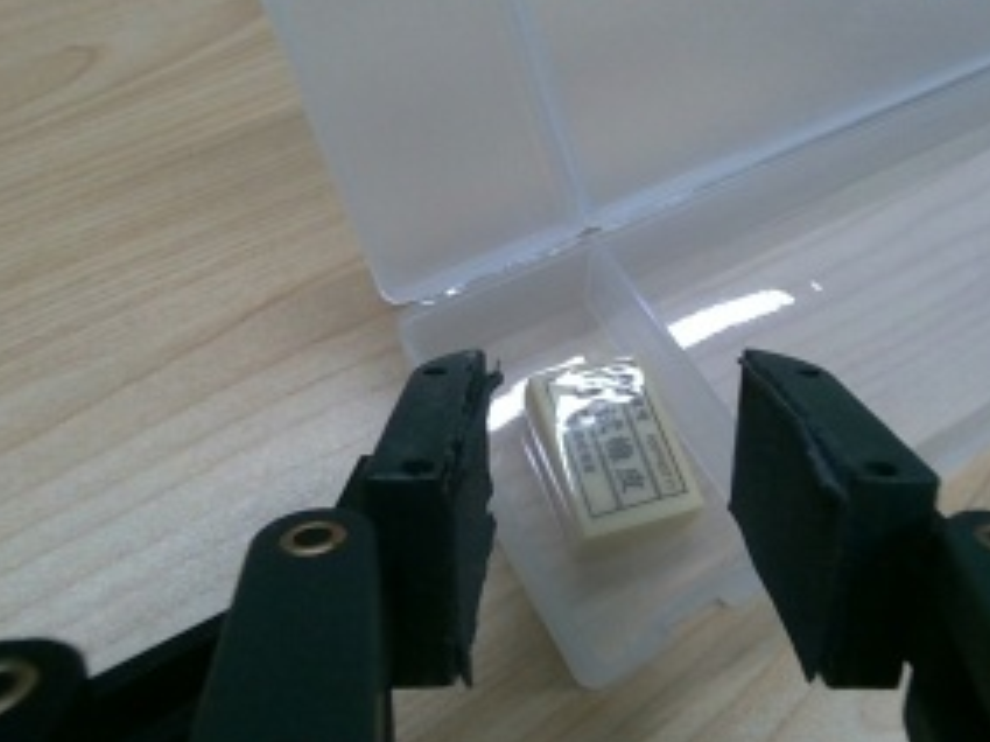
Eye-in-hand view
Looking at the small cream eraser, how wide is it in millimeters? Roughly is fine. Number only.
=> 24
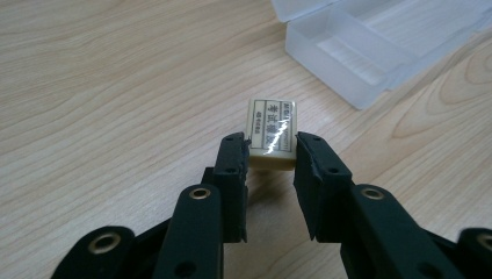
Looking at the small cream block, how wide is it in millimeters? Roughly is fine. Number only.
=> 19
